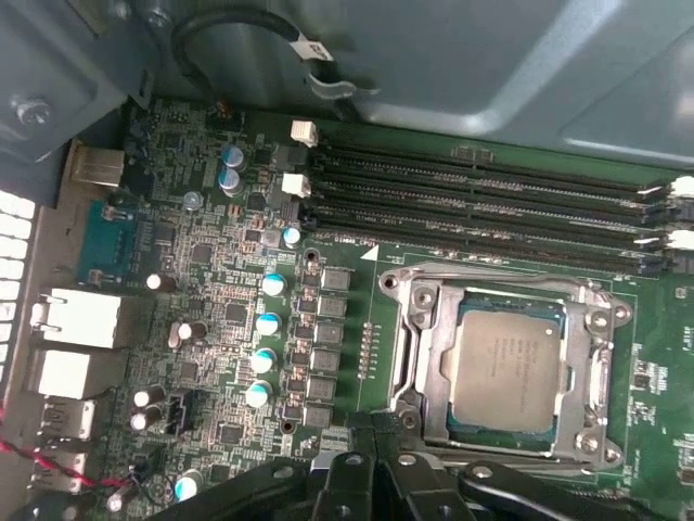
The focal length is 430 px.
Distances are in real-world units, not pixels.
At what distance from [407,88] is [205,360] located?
129mm

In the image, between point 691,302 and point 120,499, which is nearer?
point 120,499

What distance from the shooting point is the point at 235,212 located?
172 millimetres

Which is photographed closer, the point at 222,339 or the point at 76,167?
the point at 76,167

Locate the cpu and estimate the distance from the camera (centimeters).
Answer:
(505, 370), 16.3 centimeters

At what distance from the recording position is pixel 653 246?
16.9cm

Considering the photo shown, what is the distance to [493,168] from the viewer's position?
176mm

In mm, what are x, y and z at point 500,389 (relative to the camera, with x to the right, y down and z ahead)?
(58, 47, 162)

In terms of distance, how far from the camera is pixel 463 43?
0.13m

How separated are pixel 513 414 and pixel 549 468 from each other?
0.03 metres

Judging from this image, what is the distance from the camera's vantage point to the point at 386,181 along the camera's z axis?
0.574 ft

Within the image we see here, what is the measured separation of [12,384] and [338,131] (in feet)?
0.47

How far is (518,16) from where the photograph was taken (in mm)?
114

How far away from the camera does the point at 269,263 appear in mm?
172

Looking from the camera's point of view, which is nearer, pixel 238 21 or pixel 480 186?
pixel 238 21

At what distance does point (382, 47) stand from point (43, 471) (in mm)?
183

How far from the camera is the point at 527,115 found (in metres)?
0.16

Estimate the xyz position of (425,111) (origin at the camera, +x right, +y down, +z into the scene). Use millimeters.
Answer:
(32, -63, 174)
